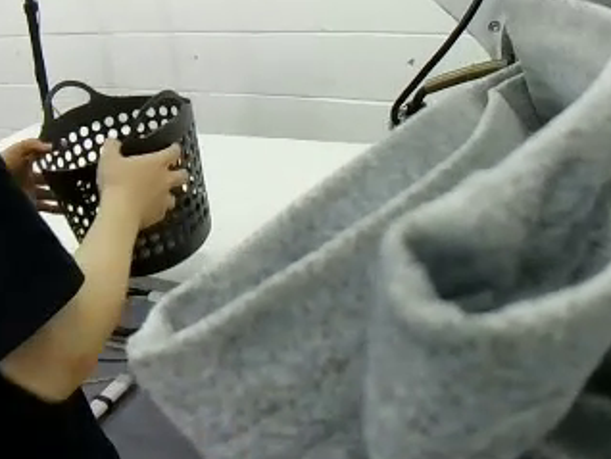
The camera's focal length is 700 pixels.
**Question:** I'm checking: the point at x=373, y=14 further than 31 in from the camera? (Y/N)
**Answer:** Y

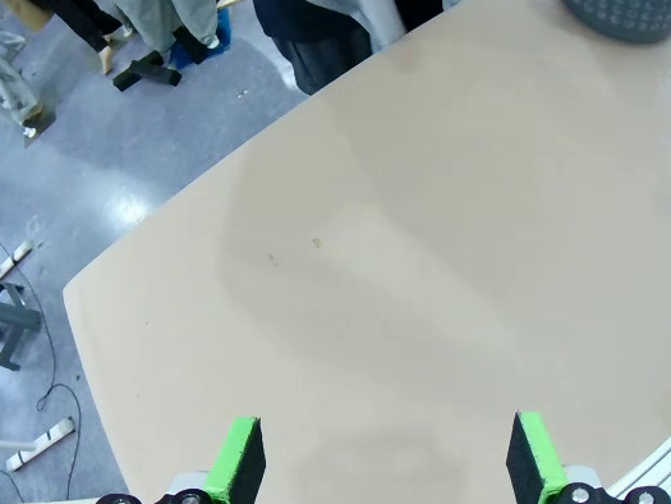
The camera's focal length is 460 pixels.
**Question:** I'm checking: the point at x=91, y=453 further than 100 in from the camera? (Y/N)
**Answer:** N

